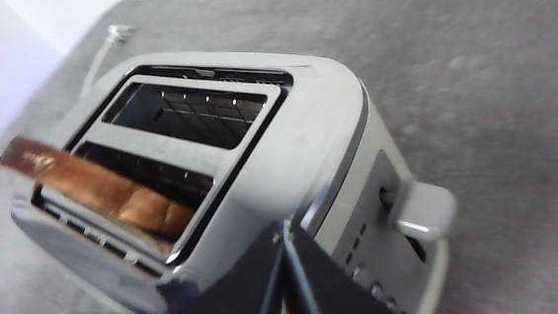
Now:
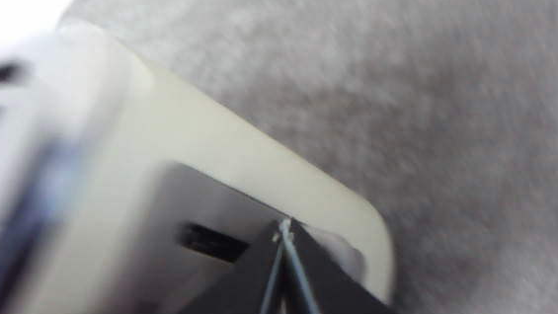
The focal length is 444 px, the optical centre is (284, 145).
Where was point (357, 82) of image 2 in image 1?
[413, 128]
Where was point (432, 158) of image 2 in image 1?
[472, 192]
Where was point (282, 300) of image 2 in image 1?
on the gripper
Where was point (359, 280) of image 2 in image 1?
[433, 260]
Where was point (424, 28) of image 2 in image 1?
[470, 99]
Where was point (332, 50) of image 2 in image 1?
[392, 101]
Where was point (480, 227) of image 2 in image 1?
[506, 242]
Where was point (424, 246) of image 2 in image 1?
[463, 251]
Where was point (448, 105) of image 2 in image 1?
[487, 157]
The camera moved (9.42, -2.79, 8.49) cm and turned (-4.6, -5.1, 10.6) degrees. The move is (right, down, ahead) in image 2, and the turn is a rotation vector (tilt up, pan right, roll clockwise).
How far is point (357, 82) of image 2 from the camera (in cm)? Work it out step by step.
Same point in image 1: (413, 128)
Lens distortion: small
Without the rotation = (413, 128) rotated by (4.6, 5.1, -10.6) degrees = (449, 63)
Shift in x = 449 - 357 = 92 px
Pixels from centre = 449 - 284 = 165 px
Depth = (focal length * move right - pixels from centre * move ahead) / shift = (444 * 9.42 - 165 * 8.49) / 92 = (4182.48 - 1400.85) / 92 = 2781.63 / 92 = 30.2 cm
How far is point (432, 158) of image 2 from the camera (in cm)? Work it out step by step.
Same point in image 1: (472, 192)
Lens distortion: small
Without the rotation = (472, 192) rotated by (4.6, 5.1, -10.6) degrees = (522, 117)
Shift in x = 522 - 432 = 90 px
Pixels from centre = 522 - 284 = 238 px
Depth = (focal length * move right - pixels from centre * move ahead) / shift = (444 * 9.42 - 238 * 8.49) / 90 = (4182.48 - 2020.62) / 90 = 2161.86 / 90 = 24.0 cm
